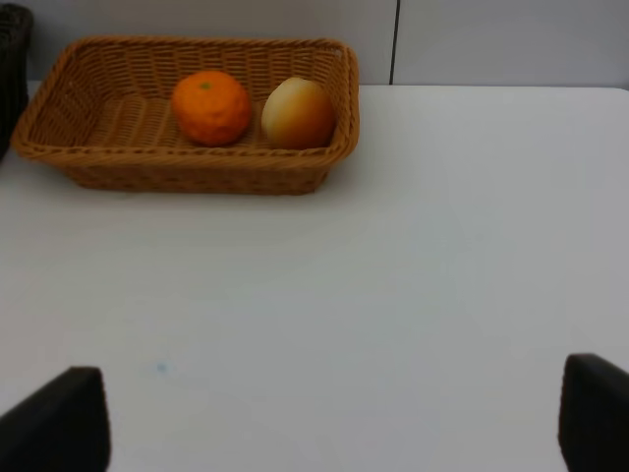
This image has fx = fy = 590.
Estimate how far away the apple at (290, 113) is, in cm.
55.8
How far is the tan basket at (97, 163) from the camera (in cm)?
53.0
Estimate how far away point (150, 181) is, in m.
0.539
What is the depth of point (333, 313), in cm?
46.3
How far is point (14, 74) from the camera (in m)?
0.577
